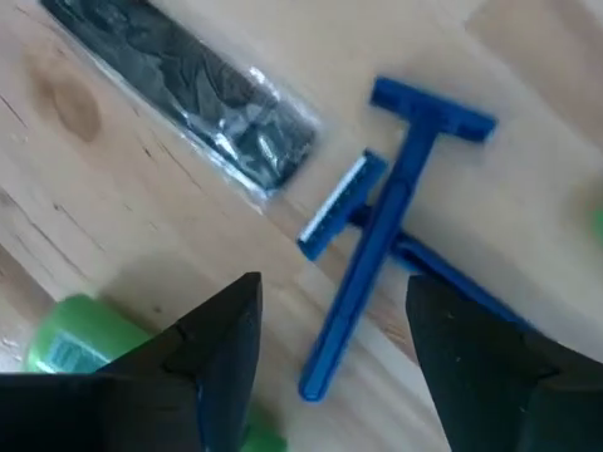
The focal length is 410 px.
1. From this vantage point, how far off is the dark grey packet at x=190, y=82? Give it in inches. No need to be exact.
6 inches
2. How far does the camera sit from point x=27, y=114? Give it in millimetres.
156 millimetres
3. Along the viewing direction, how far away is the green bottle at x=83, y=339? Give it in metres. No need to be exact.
0.14 metres
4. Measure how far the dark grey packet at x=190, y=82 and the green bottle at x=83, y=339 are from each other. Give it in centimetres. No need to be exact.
10 centimetres
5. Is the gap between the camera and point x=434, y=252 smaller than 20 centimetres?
Yes
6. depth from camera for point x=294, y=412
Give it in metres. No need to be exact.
0.15 metres
